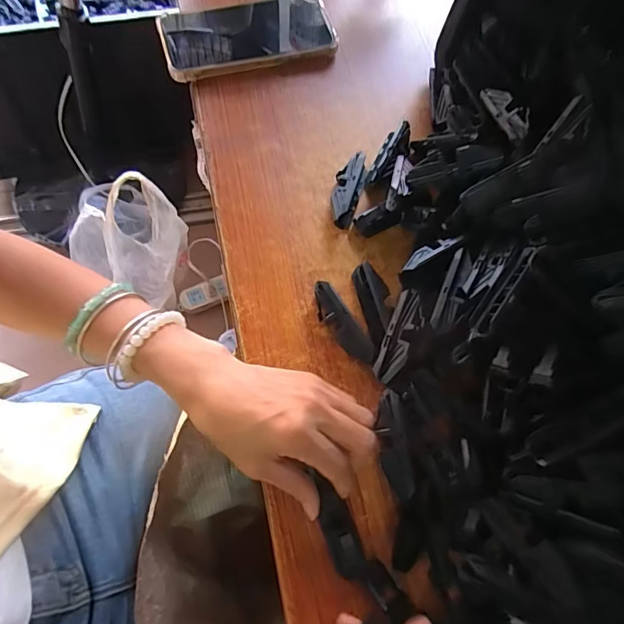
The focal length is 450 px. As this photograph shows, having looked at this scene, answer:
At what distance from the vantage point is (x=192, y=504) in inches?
17.23

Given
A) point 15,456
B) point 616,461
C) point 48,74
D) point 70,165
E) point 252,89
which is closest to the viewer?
point 616,461

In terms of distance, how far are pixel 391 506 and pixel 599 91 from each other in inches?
12.89

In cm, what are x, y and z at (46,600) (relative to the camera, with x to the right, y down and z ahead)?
(-18.2, 19.8, 30.5)

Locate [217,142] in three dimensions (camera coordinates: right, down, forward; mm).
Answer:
(-87, -156, 414)

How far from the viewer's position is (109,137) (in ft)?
3.238

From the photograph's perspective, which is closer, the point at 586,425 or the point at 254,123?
the point at 586,425

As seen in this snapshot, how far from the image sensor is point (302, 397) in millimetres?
272

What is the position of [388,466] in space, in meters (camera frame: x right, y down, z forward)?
(0.053, 0.108, 0.315)

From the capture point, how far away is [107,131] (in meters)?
0.974

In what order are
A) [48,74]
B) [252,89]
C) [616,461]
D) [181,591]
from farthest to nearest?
[48,74], [252,89], [181,591], [616,461]

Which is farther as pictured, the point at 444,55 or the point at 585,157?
the point at 444,55

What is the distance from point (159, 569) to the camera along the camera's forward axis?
1.284 feet

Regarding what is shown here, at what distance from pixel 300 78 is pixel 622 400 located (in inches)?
15.62

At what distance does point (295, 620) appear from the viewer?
11.10 inches

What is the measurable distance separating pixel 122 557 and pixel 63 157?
0.917 metres

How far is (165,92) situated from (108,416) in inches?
29.87

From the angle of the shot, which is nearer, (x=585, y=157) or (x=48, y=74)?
(x=585, y=157)

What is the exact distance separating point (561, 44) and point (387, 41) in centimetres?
20.8

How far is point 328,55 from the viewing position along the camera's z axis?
458mm

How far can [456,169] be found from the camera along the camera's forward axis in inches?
14.24

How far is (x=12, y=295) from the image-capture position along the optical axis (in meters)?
0.303

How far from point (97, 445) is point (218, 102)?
337 millimetres
